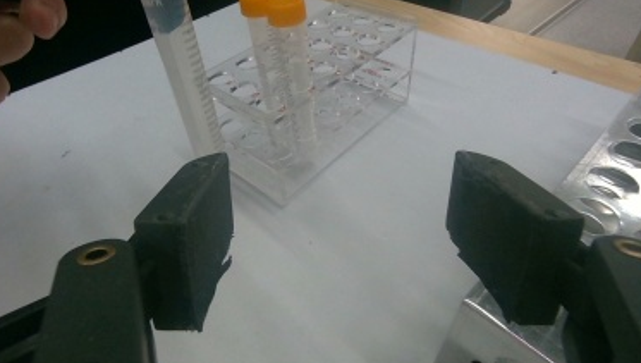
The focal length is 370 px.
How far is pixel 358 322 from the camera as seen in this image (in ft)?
0.65

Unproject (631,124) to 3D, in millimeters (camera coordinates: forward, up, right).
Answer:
(181, 27, 149)

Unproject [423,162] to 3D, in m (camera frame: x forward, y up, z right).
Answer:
(0.277, 0.014, 0.076)

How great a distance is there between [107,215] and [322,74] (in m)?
0.18

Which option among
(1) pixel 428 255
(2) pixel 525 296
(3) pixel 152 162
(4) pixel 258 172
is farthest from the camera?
(3) pixel 152 162

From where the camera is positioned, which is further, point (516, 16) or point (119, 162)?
point (516, 16)

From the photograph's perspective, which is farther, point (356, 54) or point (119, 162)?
point (119, 162)

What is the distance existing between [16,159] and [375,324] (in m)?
0.32

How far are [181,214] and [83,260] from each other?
1.8cm

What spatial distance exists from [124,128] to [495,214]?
1.107 feet

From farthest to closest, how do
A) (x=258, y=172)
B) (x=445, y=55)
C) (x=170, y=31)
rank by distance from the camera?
(x=445, y=55) → (x=258, y=172) → (x=170, y=31)

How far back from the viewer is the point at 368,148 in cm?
29.1

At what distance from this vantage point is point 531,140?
28.6 cm

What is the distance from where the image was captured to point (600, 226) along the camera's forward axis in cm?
14.2

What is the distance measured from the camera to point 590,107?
12.09 inches

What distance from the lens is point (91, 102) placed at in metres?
0.37

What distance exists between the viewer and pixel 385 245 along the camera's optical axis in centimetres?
23.0

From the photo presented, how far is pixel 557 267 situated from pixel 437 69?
0.33m

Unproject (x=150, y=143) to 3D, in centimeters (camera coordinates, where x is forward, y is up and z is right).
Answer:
(31.6, 3.2, -14.5)

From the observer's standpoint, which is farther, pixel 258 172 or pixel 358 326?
pixel 258 172

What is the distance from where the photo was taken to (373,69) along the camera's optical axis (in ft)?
1.01

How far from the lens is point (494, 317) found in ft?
0.40

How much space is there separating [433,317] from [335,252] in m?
0.07
